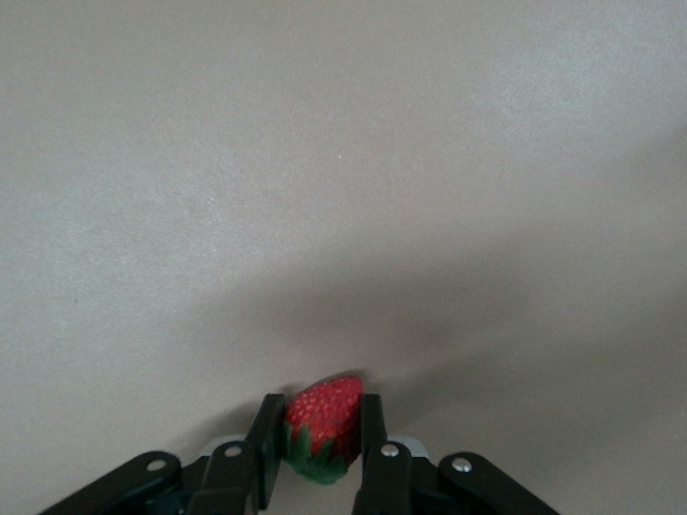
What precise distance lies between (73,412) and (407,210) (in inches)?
5.95

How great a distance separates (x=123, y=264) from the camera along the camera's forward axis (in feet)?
0.521

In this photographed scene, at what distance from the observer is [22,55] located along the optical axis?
155 millimetres

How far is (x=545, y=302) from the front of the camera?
17.9cm

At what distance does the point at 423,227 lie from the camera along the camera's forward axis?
17.3 centimetres

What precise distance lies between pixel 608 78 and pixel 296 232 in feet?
0.500

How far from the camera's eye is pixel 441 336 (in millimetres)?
173

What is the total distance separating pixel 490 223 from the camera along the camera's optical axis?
0.176m

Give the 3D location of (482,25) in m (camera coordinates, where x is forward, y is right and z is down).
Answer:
(0.174, 0.057, -0.100)

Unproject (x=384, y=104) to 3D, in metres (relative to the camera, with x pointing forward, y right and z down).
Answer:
(0.170, 0.016, -0.065)

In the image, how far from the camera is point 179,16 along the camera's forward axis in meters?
0.162

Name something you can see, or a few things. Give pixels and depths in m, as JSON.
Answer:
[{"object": "red strawberry", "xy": [323, 416], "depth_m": 0.143}]

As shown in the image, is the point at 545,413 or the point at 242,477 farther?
the point at 545,413

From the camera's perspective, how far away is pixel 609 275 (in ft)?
0.598

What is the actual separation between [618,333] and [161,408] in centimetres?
19.5

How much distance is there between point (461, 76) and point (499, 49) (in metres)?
0.021

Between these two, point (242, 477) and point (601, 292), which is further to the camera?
point (601, 292)
